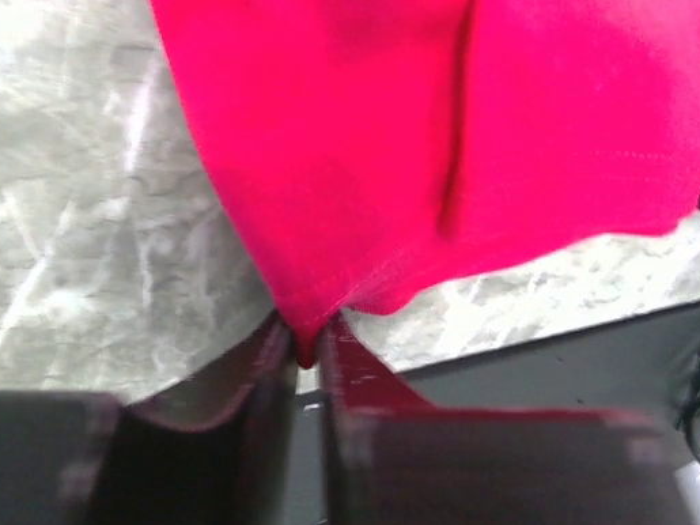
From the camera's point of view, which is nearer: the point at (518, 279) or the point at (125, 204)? The point at (125, 204)
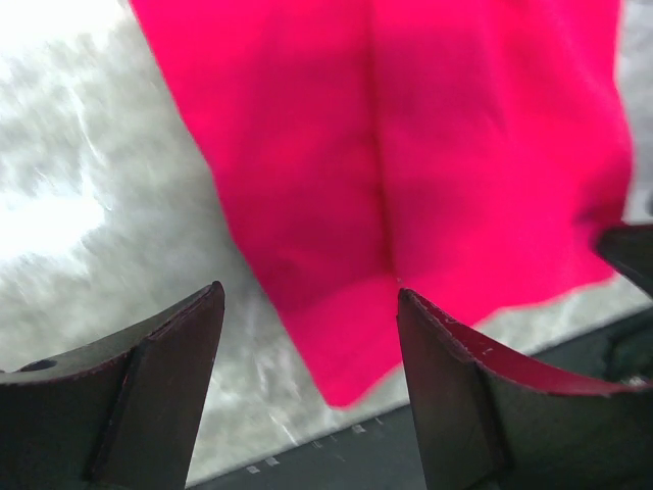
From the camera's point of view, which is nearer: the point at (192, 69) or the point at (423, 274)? The point at (192, 69)
